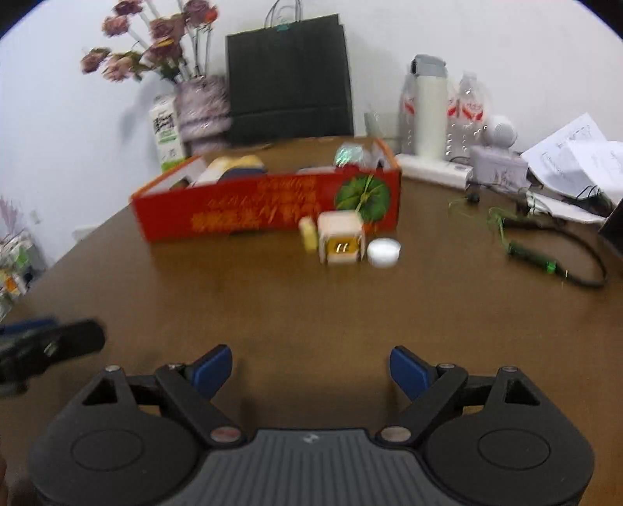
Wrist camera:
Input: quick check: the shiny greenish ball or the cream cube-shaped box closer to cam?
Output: cream cube-shaped box
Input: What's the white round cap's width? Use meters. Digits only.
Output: 0.031
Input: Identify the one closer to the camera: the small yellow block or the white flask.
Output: small yellow block
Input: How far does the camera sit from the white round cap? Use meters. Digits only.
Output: 0.257
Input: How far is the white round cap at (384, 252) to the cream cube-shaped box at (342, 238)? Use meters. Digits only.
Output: 0.041
